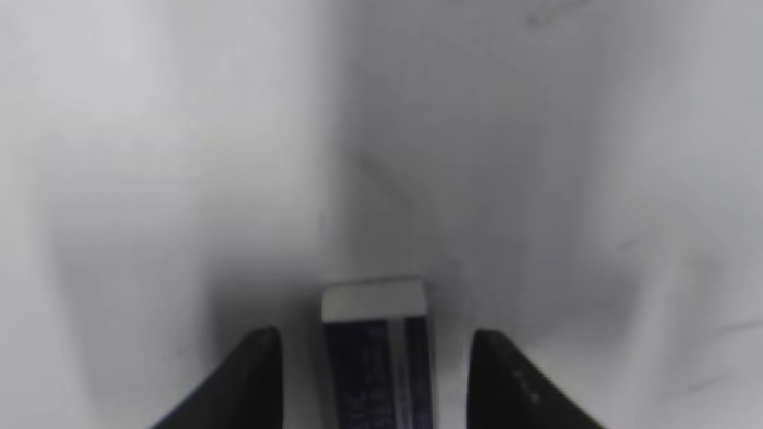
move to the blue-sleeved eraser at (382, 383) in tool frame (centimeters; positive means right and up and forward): 0.2, 0.0, -0.3
